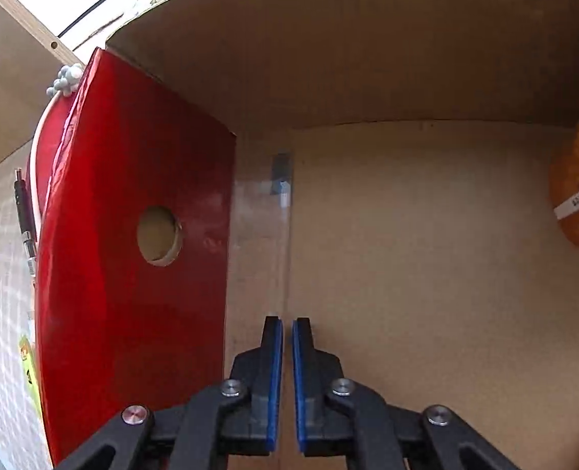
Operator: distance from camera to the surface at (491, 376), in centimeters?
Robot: The depth is 10.9 cm.
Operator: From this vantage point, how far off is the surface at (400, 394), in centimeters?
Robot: That's 12.3 cm.
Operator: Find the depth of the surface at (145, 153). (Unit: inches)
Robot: Close to 4.6 in.
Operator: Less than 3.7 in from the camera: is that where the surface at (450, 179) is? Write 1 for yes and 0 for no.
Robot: 0
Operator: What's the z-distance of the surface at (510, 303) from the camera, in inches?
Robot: About 4.4 in.
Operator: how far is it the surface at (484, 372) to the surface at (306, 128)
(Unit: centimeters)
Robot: My estimate is 15.0 cm.
